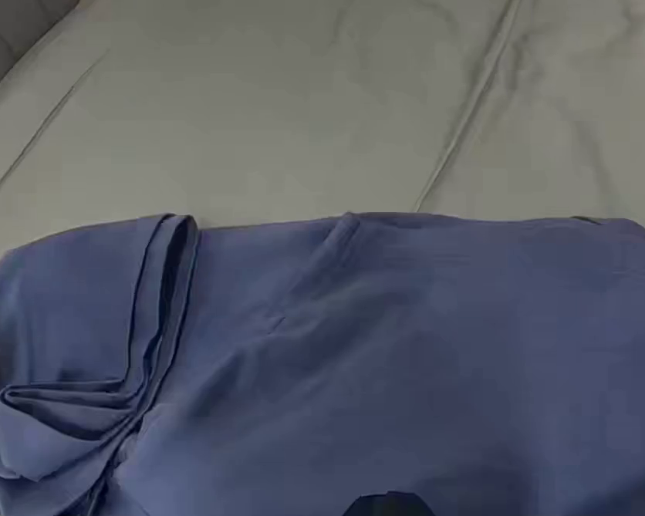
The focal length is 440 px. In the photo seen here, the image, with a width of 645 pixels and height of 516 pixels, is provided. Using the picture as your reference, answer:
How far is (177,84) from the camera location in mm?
364

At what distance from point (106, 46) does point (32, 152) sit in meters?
0.206

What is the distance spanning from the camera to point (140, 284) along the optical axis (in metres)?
0.224

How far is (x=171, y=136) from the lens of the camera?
0.314 meters

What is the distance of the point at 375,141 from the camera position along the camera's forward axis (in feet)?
0.789

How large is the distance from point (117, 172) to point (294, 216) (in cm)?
17.3

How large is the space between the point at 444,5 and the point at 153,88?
0.263m

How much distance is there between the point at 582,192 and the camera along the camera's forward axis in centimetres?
18.3

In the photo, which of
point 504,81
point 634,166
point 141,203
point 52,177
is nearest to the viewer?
point 634,166

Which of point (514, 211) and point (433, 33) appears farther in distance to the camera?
point (433, 33)

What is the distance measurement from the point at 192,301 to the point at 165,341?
2.4 cm

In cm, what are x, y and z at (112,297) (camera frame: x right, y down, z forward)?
(-11.7, 1.9, 22.7)

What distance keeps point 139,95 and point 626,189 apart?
39.7 centimetres

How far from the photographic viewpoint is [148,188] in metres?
0.287

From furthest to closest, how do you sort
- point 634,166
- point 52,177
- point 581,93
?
point 52,177 > point 581,93 > point 634,166

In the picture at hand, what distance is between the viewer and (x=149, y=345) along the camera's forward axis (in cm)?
20.1

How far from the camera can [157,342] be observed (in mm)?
203

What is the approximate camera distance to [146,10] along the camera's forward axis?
1.868 ft

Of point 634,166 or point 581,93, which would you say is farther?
point 581,93

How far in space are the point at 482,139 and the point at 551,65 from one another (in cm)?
8.9

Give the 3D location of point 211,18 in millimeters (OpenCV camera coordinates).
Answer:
(-128, -267, 439)

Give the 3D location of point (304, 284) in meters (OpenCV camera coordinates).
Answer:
(-0.008, 0.011, 0.189)

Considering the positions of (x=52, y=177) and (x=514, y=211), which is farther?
(x=52, y=177)
